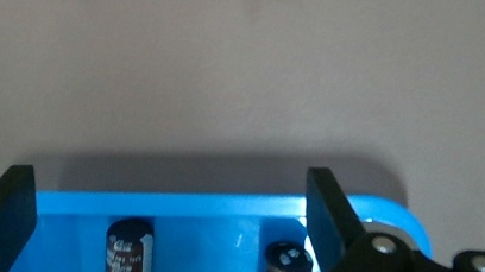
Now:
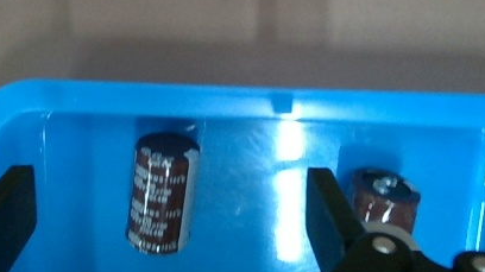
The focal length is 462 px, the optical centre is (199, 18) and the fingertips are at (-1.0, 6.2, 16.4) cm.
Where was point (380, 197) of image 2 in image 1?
[284, 269]
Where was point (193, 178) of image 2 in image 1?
[148, 257]
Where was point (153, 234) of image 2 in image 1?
out of view
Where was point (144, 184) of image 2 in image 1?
[112, 263]
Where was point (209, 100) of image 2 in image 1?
[161, 203]
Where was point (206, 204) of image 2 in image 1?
out of view
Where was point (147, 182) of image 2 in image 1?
[114, 262]
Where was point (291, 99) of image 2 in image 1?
[221, 200]
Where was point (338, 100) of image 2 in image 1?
[255, 201]
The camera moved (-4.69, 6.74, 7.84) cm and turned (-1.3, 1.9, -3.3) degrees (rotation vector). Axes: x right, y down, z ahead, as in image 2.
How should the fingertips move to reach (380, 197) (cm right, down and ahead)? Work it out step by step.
Match in image 1: (284, 269)
Lens distortion: small
Corrected for the turn = (284, 269) rotated by (1.3, -1.9, 3.3) degrees = (253, 258)
Disparity in x = 253 - 380 = -127 px
Pixels from centre = 253 - 199 = 54 px
Depth = (focal length * move right - pixels from centre * move ahead) / disparity = (462 * (-4.69) - 54 * 7.84) / (-127) = (-2166.78 - 423.36) / (-127) = -2590.14 / (-127) = 20.4 cm
Right of the camera = (x - centre x) * depth / focal length = (380 - 199) * 20.4 / 462 = 8.0 cm
Down from the camera = (y - centre y) * depth / focal length = (197 - 18) * 20.4 / 462 = 7.9 cm
Offset = (right, down, depth) - fingertips = (8.0, 7.9, 20.4) - (-1.0, 6.2, 16.4) = (9.0, 1.7, 4.0) cm
Between the fingers? no
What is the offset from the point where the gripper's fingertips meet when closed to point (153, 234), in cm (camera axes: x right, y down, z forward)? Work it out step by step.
Match in image 1: out of view, so can't triangulate
Depth ~ 20.0 cm
Right of the camera = (x - centre x) * depth / focal length = (153 - 199) * 20.0 / 462 = -2.0 cm
Down from the camera = (y - centre y) * depth / focal length = (234 - 18) * 20.0 / 462 = 9.4 cm
Offset = (right, down, depth) - fingertips = (-2.0, 9.4, 20.0) - (-1.0, 6.2, 16.4) = (-1.0, 3.2, 3.6) cm
Between the fingers? no
